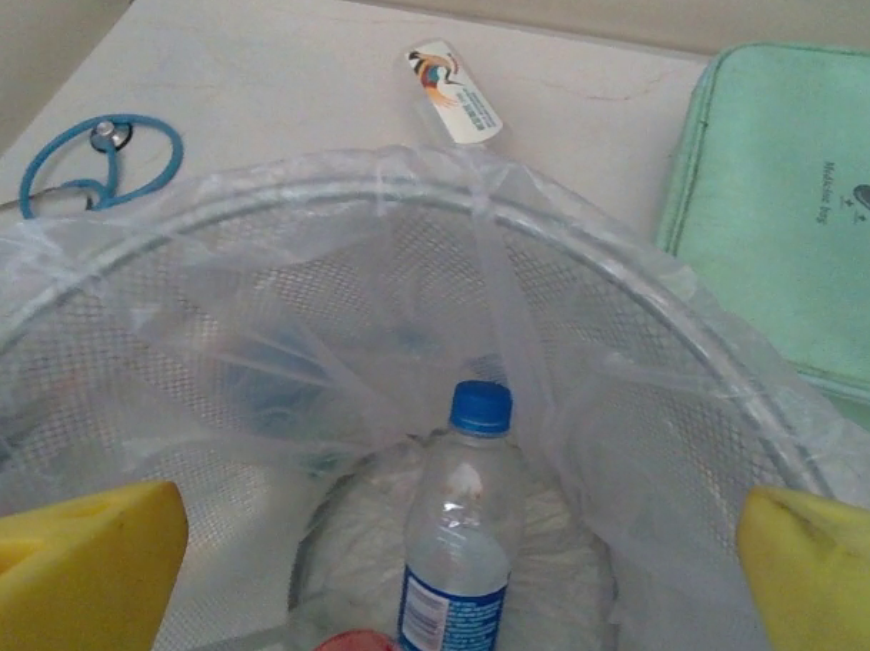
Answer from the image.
[request] If this photo were mirrored horizontally, which would appear on the right, the mint-green pouch or the blue-capped bottle at (460, 540)?
[reply] the blue-capped bottle
[request] If I drag the blue-capped bottle at (460, 540) straight away from the mint-green pouch, which way does it move in the image, right or left?
[reply] left
[request] Moving your eyes upward from the bottom of the picture, which do you hit first: the mint-green pouch or the blue-capped bottle at (460, 540)?
[reply] the blue-capped bottle
